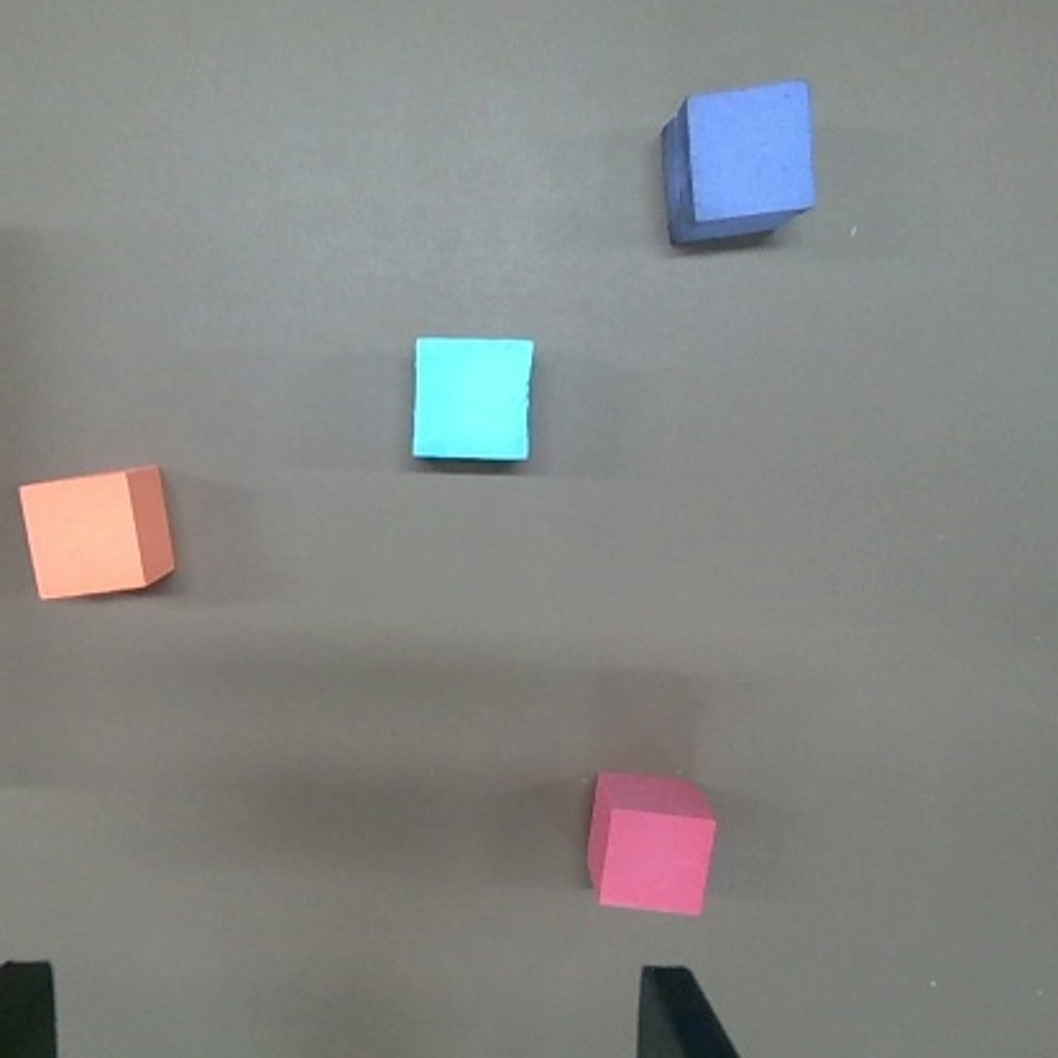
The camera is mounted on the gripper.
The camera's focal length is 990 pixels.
the red block near (x=652, y=826) est. width (mm): 66
lens-to-red block near (x=652, y=826) distance (mm): 551
